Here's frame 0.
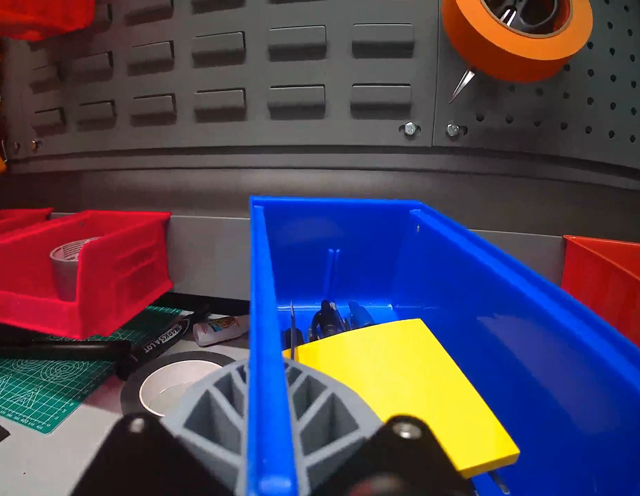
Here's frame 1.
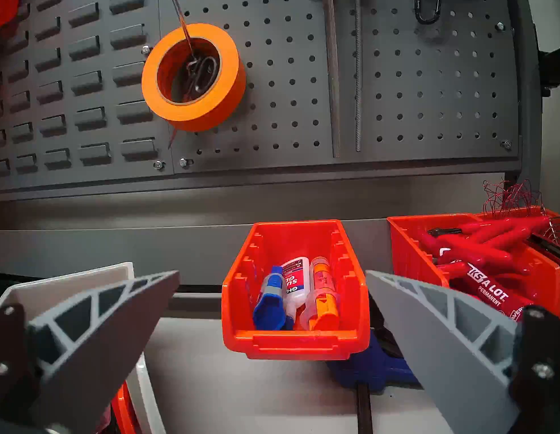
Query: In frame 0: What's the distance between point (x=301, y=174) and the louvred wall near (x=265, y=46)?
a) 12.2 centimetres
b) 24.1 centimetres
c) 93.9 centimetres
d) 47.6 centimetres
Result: a)
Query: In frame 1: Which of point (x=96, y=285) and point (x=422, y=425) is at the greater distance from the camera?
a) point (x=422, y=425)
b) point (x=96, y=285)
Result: b)
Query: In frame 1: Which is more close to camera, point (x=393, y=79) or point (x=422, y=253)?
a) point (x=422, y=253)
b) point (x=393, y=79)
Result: a)
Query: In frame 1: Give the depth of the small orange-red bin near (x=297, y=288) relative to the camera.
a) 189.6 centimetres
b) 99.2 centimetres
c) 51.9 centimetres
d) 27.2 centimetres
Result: d)
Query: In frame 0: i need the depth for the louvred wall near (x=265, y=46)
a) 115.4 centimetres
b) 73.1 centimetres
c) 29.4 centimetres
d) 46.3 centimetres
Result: c)
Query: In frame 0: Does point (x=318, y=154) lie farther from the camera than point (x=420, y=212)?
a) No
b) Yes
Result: b)
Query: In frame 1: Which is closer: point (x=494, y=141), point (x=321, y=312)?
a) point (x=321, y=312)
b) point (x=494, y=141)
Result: a)
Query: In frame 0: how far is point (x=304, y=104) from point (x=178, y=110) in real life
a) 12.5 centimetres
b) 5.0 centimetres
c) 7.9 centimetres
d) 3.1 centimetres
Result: a)
